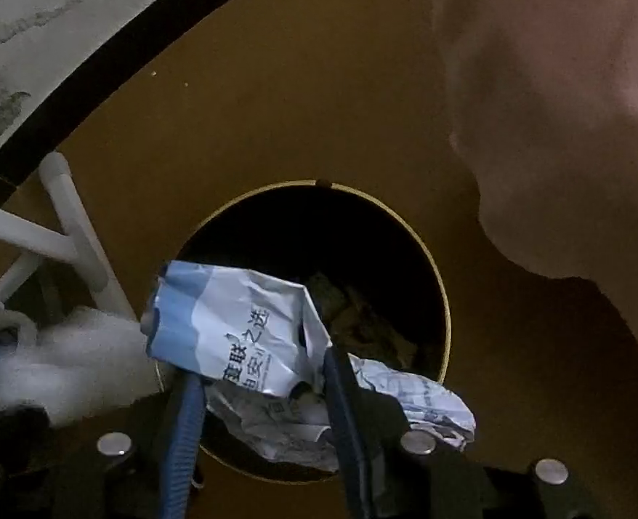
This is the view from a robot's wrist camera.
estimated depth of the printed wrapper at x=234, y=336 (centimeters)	10.8
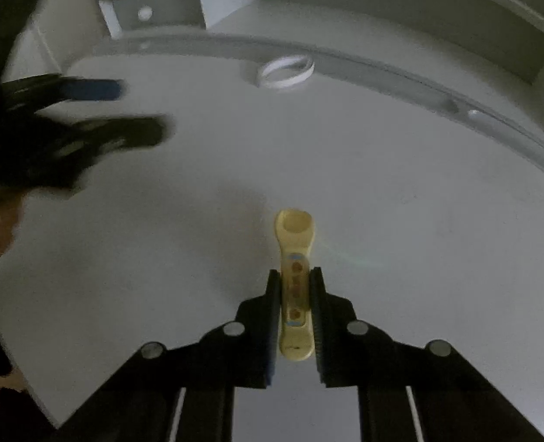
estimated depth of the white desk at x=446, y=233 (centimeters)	13.8
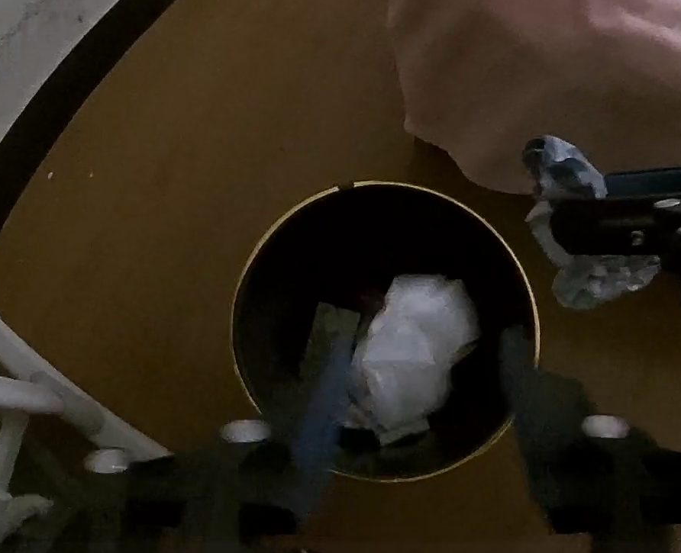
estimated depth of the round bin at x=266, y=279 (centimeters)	38.3
